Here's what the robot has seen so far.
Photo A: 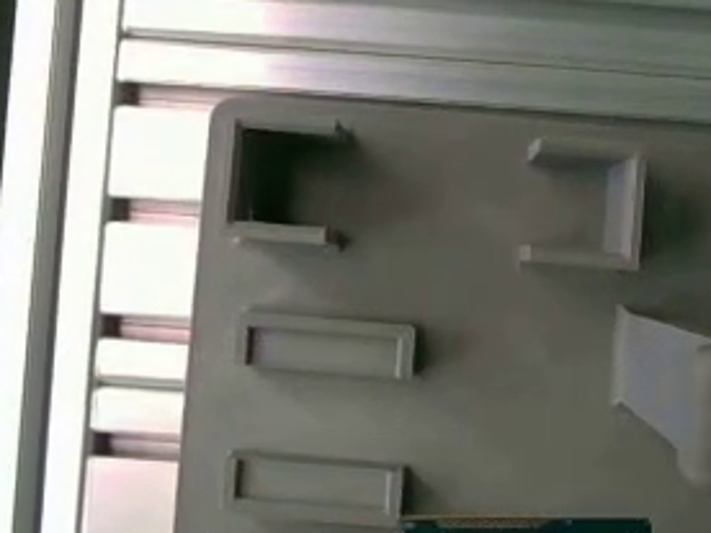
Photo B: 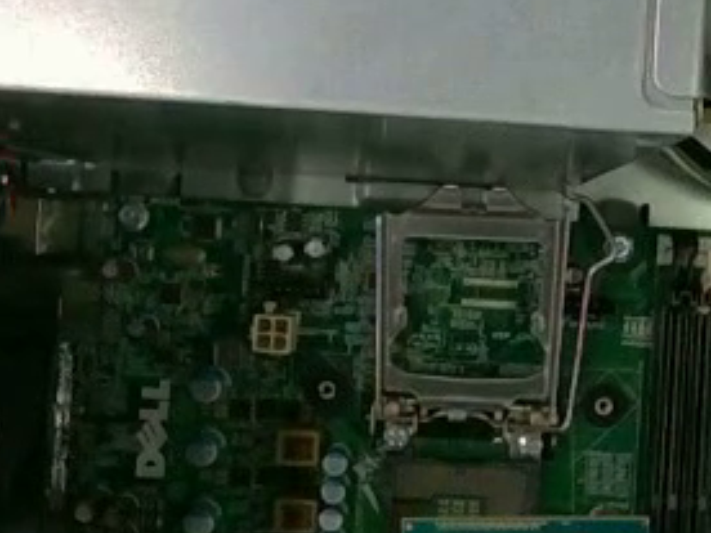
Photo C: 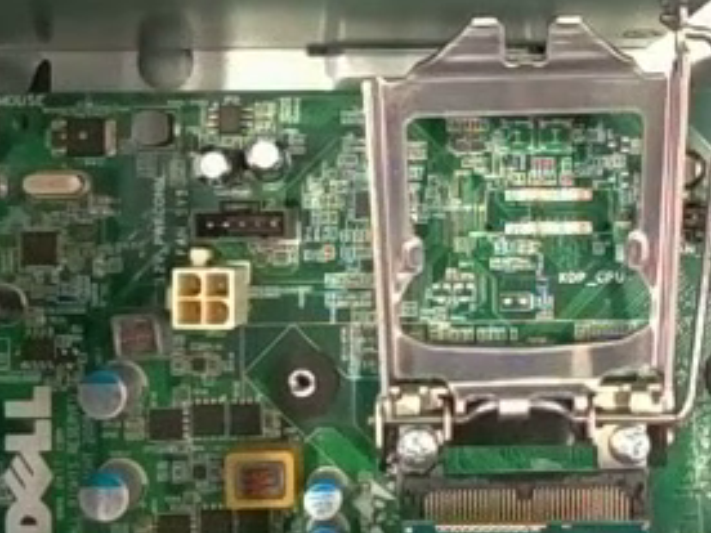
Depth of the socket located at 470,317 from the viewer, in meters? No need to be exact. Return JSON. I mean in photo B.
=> {"value_m": 0.28}
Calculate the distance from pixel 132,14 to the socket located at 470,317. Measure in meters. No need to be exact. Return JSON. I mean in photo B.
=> {"value_m": 0.16}
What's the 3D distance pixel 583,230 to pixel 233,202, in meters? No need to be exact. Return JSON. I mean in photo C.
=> {"value_m": 0.06}
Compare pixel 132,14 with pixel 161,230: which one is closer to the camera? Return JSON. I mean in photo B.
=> {"value": "pixel 132,14"}
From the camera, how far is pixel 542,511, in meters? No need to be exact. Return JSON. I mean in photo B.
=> {"value_m": 0.28}
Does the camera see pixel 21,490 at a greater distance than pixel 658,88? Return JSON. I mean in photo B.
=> {"value": true}
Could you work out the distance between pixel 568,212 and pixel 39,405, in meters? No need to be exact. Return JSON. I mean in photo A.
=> {"value_m": 0.19}
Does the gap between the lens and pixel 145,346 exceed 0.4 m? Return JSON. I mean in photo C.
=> {"value": false}
